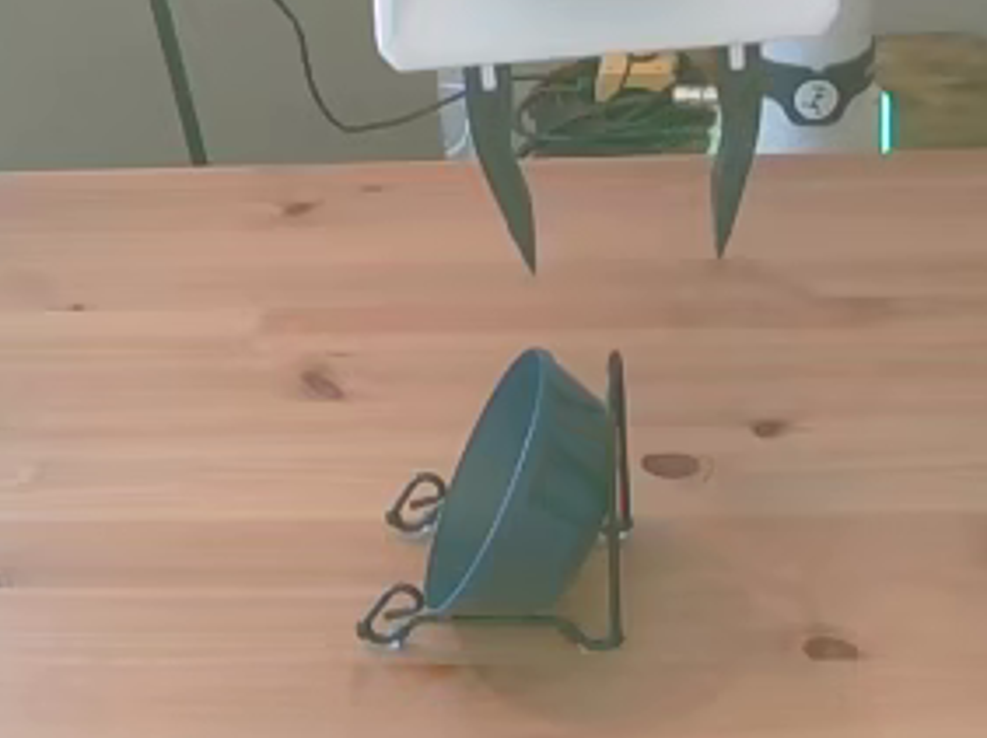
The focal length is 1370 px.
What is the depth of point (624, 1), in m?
0.578
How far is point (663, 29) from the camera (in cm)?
58.3
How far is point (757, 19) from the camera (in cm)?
58.3
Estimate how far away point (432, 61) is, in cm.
58.5
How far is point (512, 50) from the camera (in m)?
0.584
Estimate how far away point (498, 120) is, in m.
0.601
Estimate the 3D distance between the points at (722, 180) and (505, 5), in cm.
12.4
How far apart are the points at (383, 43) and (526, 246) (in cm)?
11.2
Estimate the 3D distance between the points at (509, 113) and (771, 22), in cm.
12.0
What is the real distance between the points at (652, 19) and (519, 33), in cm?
5.7
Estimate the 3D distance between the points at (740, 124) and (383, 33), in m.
0.160
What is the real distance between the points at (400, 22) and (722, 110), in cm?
14.4
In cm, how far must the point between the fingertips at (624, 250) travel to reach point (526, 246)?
4.7
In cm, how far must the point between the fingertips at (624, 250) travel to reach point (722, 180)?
5.8
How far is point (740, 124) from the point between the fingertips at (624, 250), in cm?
8.1
